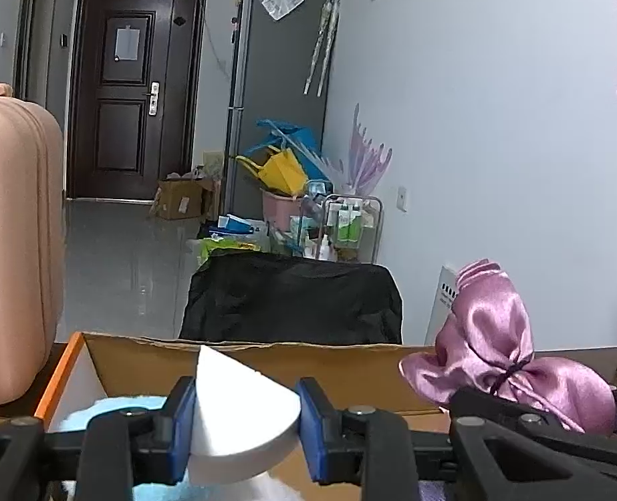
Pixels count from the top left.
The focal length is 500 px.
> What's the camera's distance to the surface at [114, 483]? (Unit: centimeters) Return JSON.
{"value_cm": 6.9}
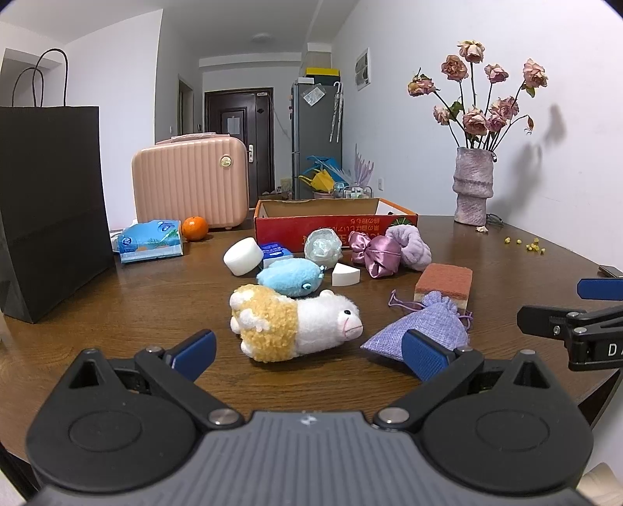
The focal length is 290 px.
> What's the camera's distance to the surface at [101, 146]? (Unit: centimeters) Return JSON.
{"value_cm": 229.0}
